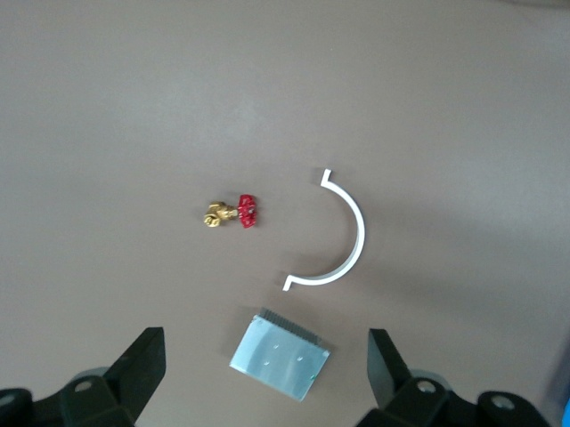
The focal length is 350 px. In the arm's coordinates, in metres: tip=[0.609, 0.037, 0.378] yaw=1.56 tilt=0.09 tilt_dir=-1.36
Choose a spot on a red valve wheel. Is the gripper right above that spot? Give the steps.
Red valve wheel: at (247, 213)
Going straight down, the gripper lands at: (302, 230)
Offset right in the picture ≈ -0.078 m
Offset up in the picture ≈ 0.033 m
Picture right, in the arm's axes = (cos(yaw), sin(yaw)) = (cos(1.56), sin(1.56)) = (0.011, 1.000)
Picture up, in the arm's axes = (-sin(yaw), cos(yaw)) = (-1.000, 0.011)
Move = offset right · picture right + offset up · picture up = -0.078 · (0.011, 1.000) + 0.033 · (-1.000, 0.011) = (-0.034, -0.078) m
Goal = tip + move = (0.609, 0.037) + (-0.034, -0.078) = (0.575, -0.041) m
Length of the move = √((-0.034)² + (-0.078)²) = 0.085 m
Lined up (within 0.02 m)? 0.085 ≥ 0.02, so no
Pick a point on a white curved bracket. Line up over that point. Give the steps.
White curved bracket: at (360, 235)
Going straight down, the gripper lands at: (302, 230)
Offset right in the picture ≈ 0.088 m
Offset up in the picture ≈ -0.006 m
Picture right, in the arm's axes = (cos(yaw), sin(yaw)) = (cos(1.56), sin(1.56)) = (0.011, 1.000)
Picture up, in the arm's axes = (-sin(yaw), cos(yaw)) = (-1.000, 0.011)
Move = offset right · picture right + offset up · picture up = 0.088 · (0.011, 1.000) + (-0.006) · (-1.000, 0.011) = (0.007, 0.088) m
Goal = tip + move = (0.609, 0.037) + (0.007, 0.088) = (0.616, 0.125) m
Length of the move = √(0.007² + 0.088²) = 0.088 m
Already lined up (within 0.02 m)? 0.088 ≥ 0.02, so no
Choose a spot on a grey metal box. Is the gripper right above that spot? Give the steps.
Grey metal box: at (278, 355)
Going straight down, the gripper lands at: (302, 230)
Offset right in the picture ≈ -0.040 m
Offset up in the picture ≈ -0.193 m
Picture right, in the arm's axes = (cos(yaw), sin(yaw)) = (cos(1.56), sin(1.56)) = (0.011, 1.000)
Picture up, in the arm's axes = (-sin(yaw), cos(yaw)) = (-1.000, 0.011)
Move = offset right · picture right + offset up · picture up = -0.040 · (0.011, 1.000) + (-0.193) · (-1.000, 0.011) = (0.193, -0.042) m
Goal = tip + move = (0.609, 0.037) + (0.193, -0.042) = (0.802, -0.005) m
Length of the move = √(0.193² + (-0.042)²) = 0.198 m
Lined up (within 0.02 m)? 0.198 ≥ 0.02, so no
